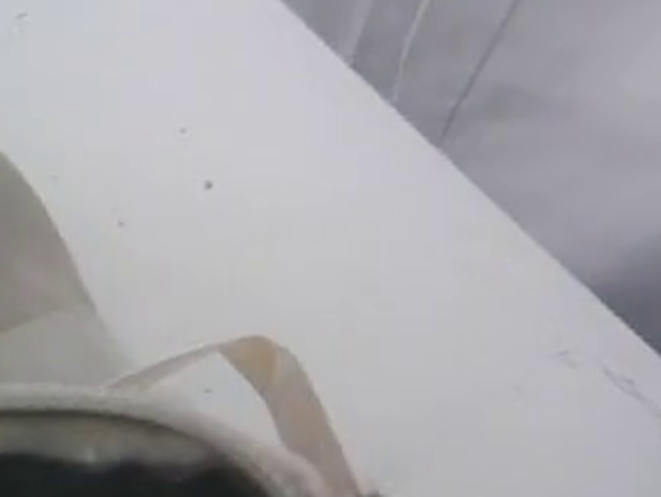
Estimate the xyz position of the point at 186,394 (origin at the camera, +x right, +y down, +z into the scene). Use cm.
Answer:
(-5.6, 5.7, 43.8)

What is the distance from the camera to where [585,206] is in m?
0.596

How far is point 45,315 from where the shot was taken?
1.397ft

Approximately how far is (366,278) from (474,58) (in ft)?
0.558

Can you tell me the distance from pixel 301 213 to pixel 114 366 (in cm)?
12.2

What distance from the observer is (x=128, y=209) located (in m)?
0.489

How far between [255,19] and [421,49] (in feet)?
0.339

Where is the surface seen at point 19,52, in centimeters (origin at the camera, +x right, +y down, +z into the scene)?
(-14.4, -9.1, 52.8)

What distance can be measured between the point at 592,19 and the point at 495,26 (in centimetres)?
6.0

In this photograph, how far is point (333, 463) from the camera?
17.01 inches

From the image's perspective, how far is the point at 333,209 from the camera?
0.518 meters

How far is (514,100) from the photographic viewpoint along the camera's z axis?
1.974 ft

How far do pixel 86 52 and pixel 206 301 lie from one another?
149mm

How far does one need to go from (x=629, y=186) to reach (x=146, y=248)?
247mm

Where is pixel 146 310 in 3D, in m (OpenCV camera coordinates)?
(-0.075, 0.025, 0.459)

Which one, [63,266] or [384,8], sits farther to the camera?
[384,8]

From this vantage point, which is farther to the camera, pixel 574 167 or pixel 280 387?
pixel 574 167

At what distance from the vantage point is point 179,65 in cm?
55.0

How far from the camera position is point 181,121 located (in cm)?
52.8

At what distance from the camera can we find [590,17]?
0.546m
